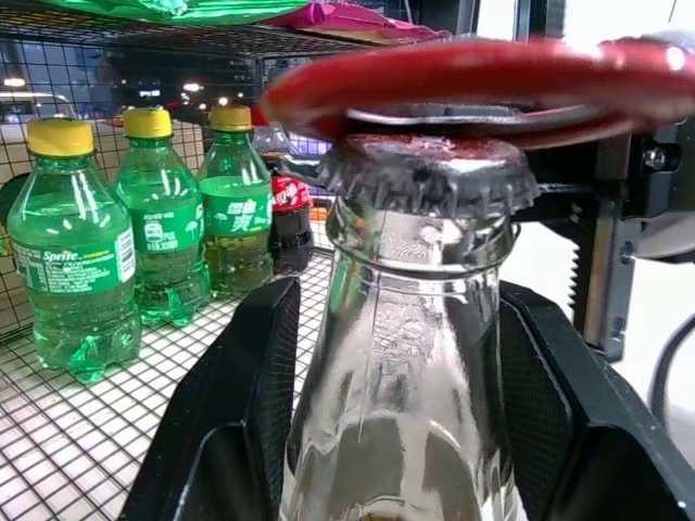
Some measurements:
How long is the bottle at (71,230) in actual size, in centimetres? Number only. 16.4
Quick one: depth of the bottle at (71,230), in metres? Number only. 0.240
